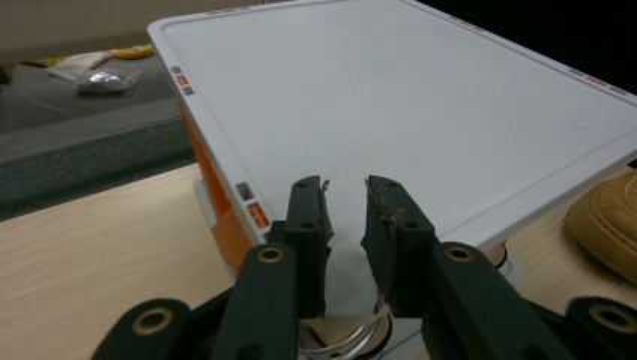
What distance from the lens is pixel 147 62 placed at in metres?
1.881

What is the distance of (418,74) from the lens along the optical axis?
20.8 cm

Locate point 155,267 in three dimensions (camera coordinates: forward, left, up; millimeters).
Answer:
(287, 143, -78)

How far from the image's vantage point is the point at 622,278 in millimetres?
312

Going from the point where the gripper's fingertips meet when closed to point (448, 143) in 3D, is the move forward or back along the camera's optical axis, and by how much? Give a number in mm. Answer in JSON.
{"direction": "forward", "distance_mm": 46}

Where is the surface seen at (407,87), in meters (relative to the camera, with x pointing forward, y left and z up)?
(0.195, -0.055, 0.055)

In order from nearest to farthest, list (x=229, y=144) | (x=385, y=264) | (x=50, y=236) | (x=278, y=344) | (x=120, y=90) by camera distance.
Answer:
1. (x=278, y=344)
2. (x=385, y=264)
3. (x=229, y=144)
4. (x=50, y=236)
5. (x=120, y=90)

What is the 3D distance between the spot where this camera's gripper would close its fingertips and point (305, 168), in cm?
3.3

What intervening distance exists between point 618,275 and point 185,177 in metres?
0.454

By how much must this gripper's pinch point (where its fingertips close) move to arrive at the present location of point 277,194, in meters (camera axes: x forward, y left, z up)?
(0.015, 0.026, 0.001)

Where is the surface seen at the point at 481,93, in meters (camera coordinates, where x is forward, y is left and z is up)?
(0.194, -0.099, 0.052)

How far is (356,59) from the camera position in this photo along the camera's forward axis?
0.218 m

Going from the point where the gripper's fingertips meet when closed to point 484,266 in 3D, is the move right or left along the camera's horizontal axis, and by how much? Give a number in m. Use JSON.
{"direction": "right", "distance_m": 0.023}

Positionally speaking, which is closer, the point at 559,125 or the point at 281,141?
the point at 281,141

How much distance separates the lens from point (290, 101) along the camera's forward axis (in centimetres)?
17.8

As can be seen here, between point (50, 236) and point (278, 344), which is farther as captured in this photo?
point (50, 236)

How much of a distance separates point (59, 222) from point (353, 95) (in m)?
0.312

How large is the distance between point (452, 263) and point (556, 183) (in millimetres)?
105

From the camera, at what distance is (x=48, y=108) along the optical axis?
149.3 cm

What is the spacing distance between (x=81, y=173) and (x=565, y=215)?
4.730 ft

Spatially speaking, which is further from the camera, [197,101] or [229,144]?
[197,101]

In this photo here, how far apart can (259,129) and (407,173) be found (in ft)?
0.239

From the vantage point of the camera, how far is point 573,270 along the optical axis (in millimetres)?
316

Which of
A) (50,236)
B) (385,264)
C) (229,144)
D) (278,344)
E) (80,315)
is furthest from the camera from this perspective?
(50,236)

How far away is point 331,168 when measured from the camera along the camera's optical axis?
141 mm

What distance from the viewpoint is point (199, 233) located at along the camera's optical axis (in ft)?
1.038

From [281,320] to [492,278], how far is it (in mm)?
40
